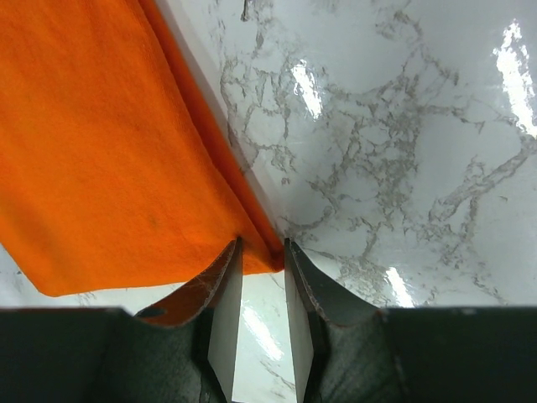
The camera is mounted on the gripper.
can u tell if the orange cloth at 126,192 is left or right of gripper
The answer is left.
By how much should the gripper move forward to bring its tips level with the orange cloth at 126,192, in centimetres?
The orange cloth at 126,192: 2.5 cm.
